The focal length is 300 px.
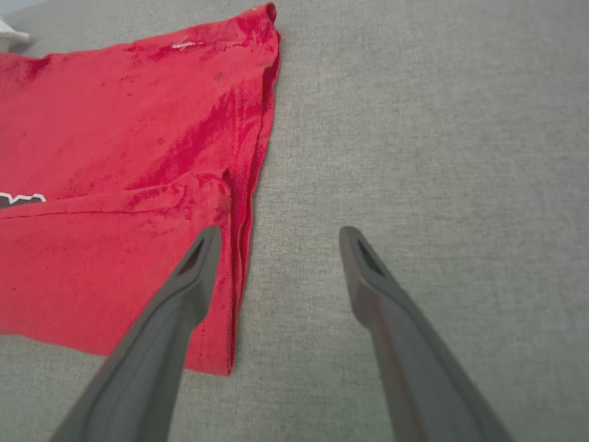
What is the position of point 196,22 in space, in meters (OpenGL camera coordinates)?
(-0.085, 0.172, -0.249)

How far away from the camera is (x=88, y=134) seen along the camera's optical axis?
0.21 metres

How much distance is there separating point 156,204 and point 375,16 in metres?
0.20

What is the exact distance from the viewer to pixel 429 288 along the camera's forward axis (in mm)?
148

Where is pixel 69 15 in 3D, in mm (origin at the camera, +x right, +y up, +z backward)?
(-249, 228, -302)

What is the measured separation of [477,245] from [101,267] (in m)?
0.20

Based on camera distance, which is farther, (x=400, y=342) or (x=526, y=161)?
(x=526, y=161)

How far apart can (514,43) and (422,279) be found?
0.17m

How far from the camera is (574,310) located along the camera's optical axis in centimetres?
13.8

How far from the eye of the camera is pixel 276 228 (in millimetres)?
164

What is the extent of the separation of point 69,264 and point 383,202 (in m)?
0.19

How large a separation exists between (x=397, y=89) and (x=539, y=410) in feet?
0.58

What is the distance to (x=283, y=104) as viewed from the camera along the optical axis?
19.4 cm

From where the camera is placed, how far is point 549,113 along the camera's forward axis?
172mm

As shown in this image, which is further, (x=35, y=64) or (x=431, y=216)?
(x=35, y=64)

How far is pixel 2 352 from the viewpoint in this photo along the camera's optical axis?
6.55 inches

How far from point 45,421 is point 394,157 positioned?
0.24 m

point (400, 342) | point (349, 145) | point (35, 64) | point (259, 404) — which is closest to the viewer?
point (400, 342)

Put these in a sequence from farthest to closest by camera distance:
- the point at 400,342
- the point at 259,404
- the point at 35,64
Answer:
the point at 35,64 → the point at 259,404 → the point at 400,342

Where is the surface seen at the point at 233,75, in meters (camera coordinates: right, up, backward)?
(-0.043, 0.102, -0.205)

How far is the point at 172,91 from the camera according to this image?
0.696ft

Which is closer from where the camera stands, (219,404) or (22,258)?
(219,404)

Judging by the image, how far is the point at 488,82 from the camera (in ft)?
0.60
